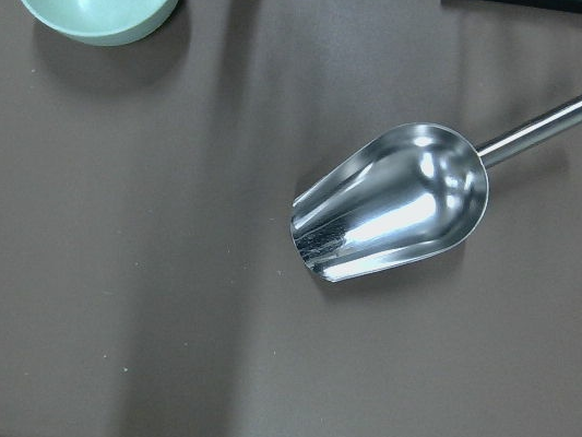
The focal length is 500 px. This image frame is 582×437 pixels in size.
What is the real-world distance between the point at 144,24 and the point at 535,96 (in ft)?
1.03

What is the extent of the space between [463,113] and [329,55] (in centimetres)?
12.0

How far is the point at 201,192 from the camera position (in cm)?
41.0

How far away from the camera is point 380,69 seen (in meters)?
0.42

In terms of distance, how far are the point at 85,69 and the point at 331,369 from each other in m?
0.32

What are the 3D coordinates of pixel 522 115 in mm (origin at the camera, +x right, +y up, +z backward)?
(187, 84, -417)

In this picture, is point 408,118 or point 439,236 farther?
point 408,118

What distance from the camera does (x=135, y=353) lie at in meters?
0.39

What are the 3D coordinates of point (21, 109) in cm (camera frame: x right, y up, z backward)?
(-22.7, 9.1, -42.1)

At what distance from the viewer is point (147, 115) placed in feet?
1.38

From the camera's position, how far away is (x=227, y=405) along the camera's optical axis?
1.266 feet

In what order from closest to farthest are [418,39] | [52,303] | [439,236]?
[439,236] < [52,303] < [418,39]

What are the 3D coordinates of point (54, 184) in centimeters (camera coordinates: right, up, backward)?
(-19.5, 2.8, -41.2)

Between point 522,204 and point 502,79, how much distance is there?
0.10 m

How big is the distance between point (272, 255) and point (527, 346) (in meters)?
0.21

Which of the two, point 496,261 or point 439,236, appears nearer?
point 439,236

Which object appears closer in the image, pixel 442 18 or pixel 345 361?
pixel 345 361

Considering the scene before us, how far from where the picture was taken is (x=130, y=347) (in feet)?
1.29

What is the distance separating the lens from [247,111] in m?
0.42

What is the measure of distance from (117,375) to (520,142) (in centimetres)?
34.8

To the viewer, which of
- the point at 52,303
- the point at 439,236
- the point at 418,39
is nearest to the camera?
the point at 439,236

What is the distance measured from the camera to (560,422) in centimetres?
38.2

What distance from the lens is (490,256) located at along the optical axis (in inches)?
15.77
